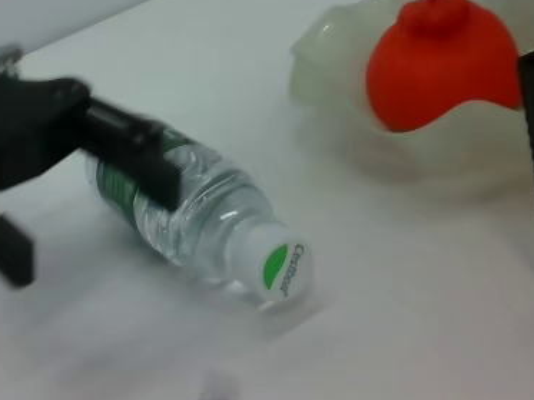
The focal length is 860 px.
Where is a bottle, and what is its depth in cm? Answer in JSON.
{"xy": [192, 212], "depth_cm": 41.6}
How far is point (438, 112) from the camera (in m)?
0.476
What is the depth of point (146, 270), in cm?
46.5
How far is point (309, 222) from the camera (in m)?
0.461
